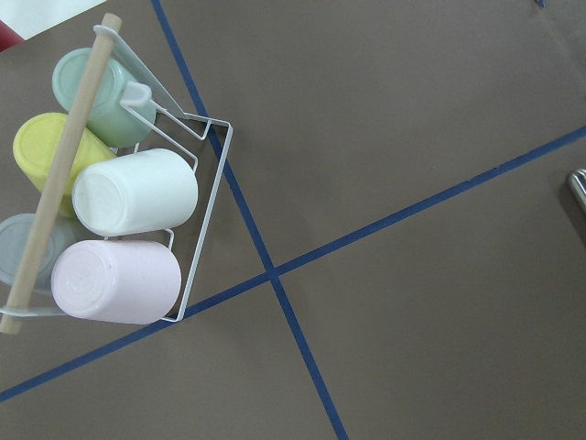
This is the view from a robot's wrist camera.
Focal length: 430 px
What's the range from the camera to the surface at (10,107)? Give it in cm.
52.6 cm.
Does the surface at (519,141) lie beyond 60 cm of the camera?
No.
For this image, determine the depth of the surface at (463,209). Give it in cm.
45.2 cm.
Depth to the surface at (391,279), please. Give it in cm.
44.8 cm.
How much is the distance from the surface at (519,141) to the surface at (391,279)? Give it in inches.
8.0 in.
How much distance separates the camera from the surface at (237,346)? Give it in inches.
17.8 in.
